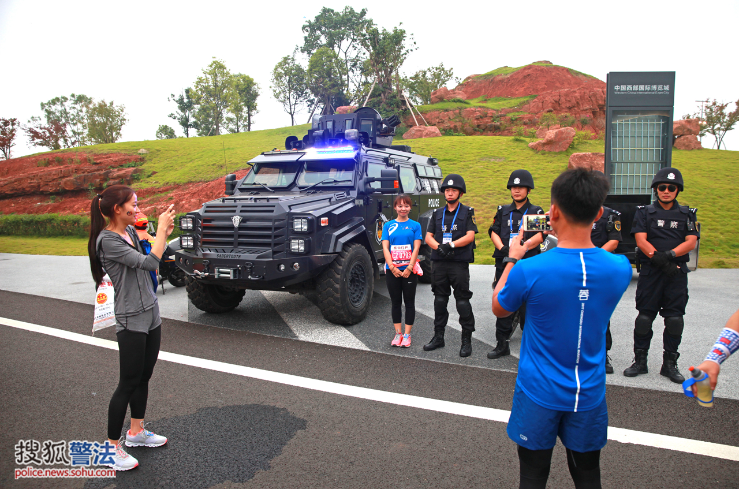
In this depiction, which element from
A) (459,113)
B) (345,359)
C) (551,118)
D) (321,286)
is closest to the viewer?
(345,359)

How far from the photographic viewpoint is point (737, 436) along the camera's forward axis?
329 centimetres

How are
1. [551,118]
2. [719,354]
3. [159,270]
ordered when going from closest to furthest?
[719,354] → [159,270] → [551,118]

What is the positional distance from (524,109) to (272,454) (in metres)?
48.6

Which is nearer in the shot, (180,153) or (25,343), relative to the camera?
(25,343)

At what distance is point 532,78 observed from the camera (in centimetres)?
6506

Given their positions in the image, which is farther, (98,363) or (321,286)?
(321,286)

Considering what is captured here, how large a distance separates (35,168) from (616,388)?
128 ft

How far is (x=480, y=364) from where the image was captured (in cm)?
476

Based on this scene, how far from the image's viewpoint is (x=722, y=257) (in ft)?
37.5

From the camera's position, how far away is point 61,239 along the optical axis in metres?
19.9

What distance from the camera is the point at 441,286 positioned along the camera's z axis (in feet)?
16.9

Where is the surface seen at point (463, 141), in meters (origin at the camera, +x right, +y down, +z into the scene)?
(5.92, -6.52, 28.70)

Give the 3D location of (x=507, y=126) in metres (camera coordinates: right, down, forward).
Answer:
(12.63, -10.80, 41.69)

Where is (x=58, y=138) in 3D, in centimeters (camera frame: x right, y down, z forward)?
(-3697, -1256, 5406)

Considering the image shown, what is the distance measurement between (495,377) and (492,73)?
7684 centimetres

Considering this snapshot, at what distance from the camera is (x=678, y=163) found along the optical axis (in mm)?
22141

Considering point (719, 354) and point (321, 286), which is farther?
point (321, 286)

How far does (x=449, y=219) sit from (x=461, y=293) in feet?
2.77

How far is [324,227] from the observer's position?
19.5 ft

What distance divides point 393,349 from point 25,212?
104 ft

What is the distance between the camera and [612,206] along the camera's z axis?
880 centimetres

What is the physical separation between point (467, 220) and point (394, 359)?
174 cm
